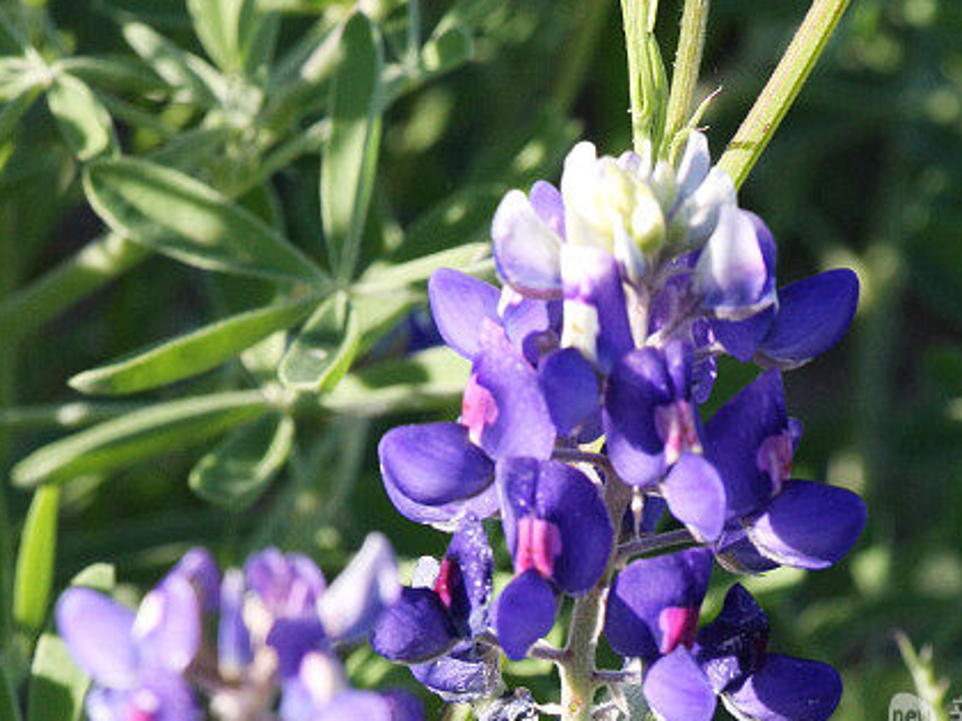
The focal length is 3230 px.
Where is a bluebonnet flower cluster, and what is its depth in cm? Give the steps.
Pixel: (626, 445)
Endpoints: (631, 152), (658, 719)
Size in the image = sqrt((658 - 631)**2 + (719 - 152)**2) = 568 px
Actual size ~ 5.6 cm
Distance from the camera = focal length * actual size / size in the image = 3230 * 5.6 / 568 = 31.8 cm
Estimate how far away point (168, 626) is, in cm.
27.5
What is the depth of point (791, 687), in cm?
33.0
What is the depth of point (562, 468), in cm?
31.2
